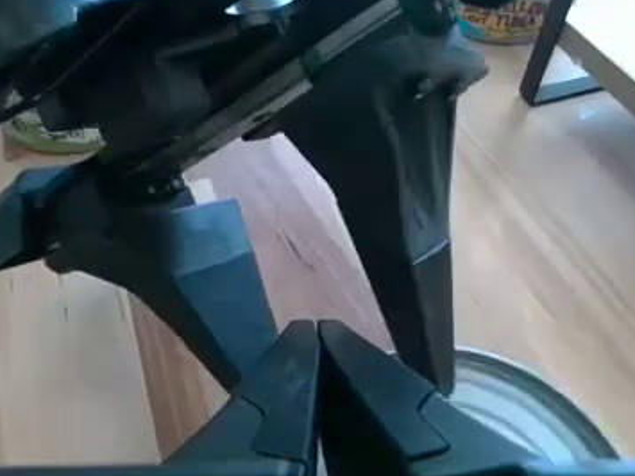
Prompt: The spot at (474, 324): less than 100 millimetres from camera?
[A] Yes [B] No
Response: B

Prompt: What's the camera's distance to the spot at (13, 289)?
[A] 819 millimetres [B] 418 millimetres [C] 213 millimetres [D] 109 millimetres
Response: C

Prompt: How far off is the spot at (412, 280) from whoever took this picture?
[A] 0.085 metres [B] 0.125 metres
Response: B

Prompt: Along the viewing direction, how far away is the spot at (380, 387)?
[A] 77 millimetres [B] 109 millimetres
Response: A

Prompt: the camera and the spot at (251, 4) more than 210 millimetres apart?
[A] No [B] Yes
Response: A

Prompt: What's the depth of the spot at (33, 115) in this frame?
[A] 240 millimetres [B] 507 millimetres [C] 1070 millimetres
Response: A

